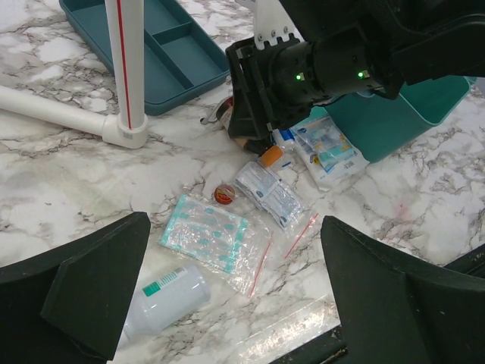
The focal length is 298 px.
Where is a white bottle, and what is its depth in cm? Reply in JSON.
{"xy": [167, 296], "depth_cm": 27.8}
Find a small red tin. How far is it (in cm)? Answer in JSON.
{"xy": [225, 194], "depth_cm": 37.7}
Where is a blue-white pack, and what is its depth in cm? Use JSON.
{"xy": [326, 148], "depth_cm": 42.8}
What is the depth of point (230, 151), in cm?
41.3
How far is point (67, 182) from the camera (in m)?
0.331
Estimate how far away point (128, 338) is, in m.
0.265
